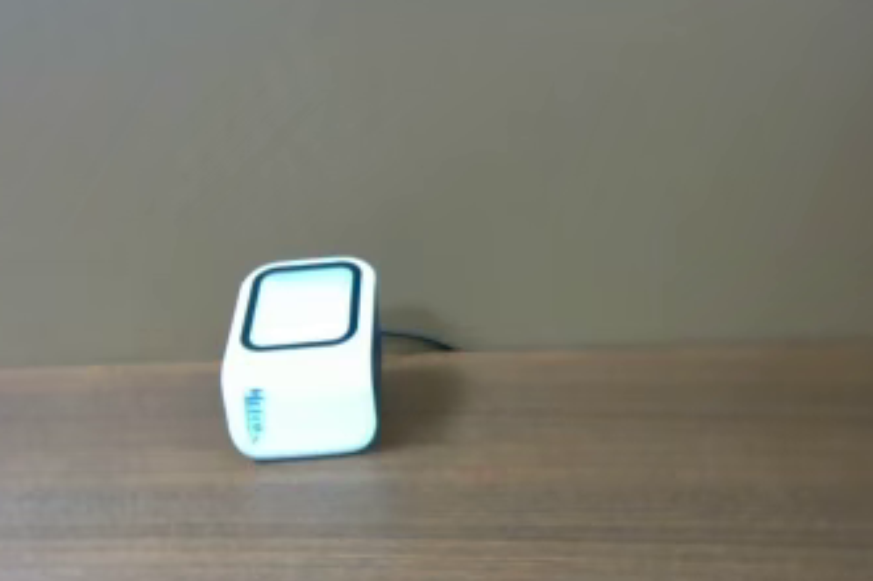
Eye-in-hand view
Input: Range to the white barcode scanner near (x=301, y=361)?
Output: Around 0.502m.
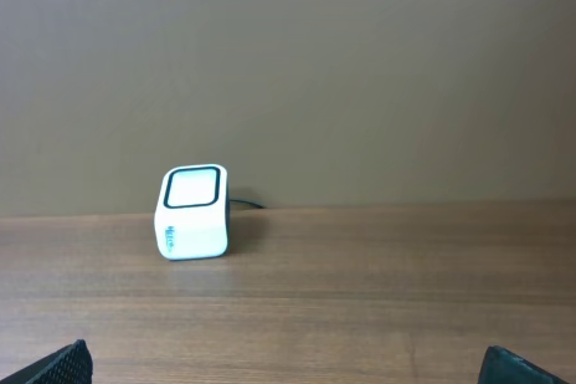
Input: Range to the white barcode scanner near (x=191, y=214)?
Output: Around 0.503m.
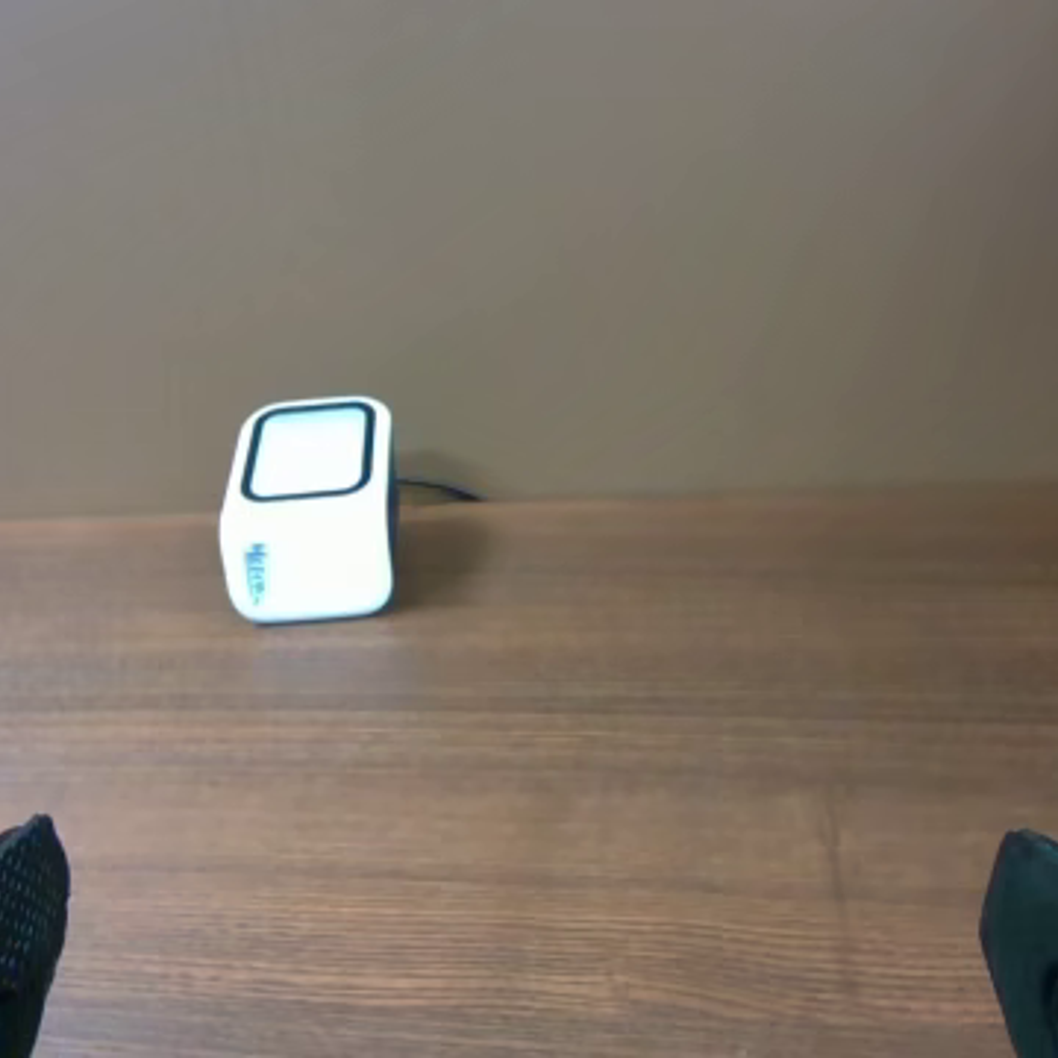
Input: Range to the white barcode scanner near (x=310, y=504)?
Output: Around 0.508m.
